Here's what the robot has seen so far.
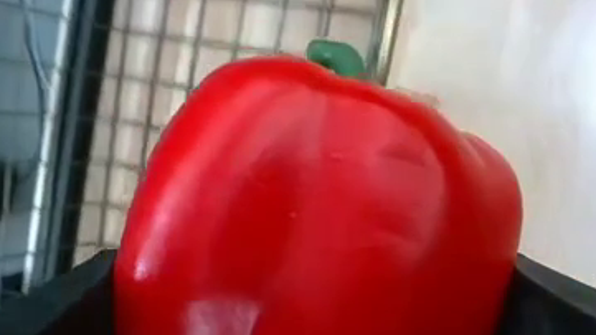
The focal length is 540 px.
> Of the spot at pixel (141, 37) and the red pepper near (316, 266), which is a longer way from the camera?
spot at pixel (141, 37)
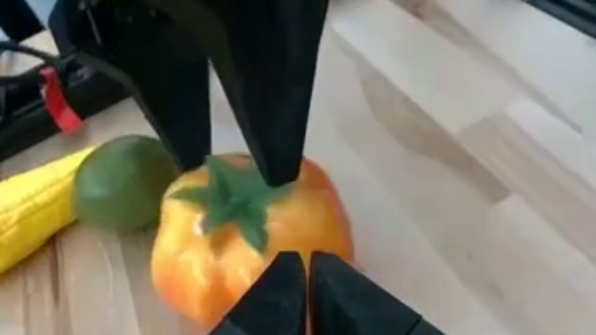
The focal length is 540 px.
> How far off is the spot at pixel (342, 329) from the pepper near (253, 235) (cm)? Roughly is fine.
11
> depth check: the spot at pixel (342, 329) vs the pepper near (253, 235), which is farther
pepper near (253, 235)
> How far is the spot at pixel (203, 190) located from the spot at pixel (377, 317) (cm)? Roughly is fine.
13
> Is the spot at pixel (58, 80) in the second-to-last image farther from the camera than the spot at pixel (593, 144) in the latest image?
Yes.
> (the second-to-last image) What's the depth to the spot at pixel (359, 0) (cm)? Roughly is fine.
29
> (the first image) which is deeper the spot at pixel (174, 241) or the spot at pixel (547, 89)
spot at pixel (547, 89)
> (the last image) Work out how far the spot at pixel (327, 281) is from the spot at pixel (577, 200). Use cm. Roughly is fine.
18
